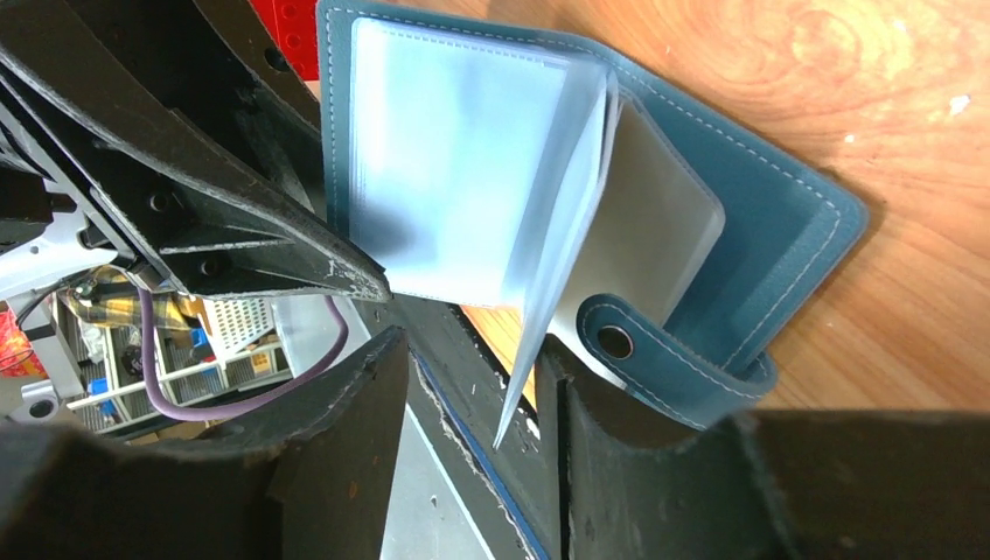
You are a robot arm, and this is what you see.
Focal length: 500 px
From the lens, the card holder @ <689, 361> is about 0.11 m away.
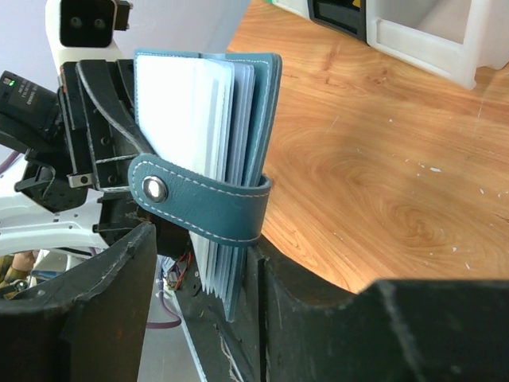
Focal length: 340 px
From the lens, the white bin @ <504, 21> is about 0.22 m away.
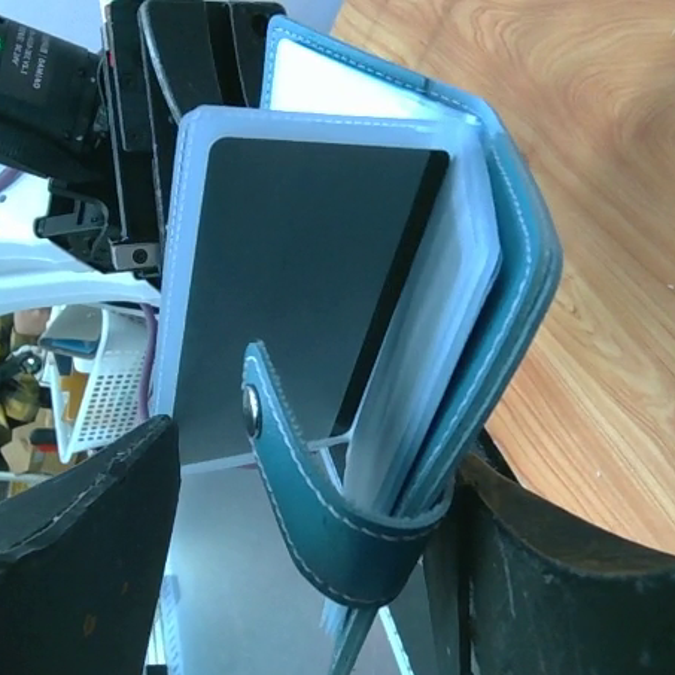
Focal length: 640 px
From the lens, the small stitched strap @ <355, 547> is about 0.10 m away.
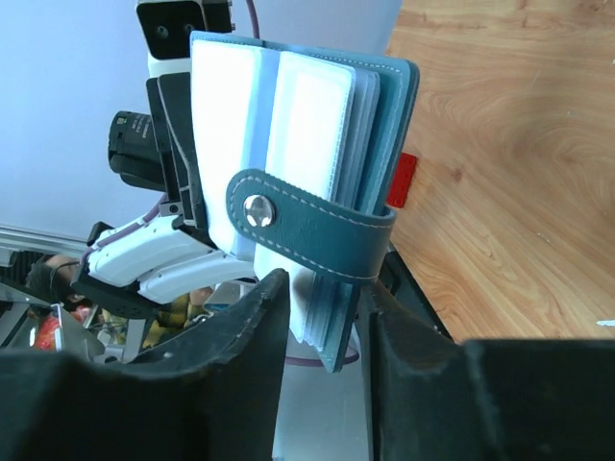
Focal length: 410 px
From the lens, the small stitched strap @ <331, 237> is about 0.12 m away.
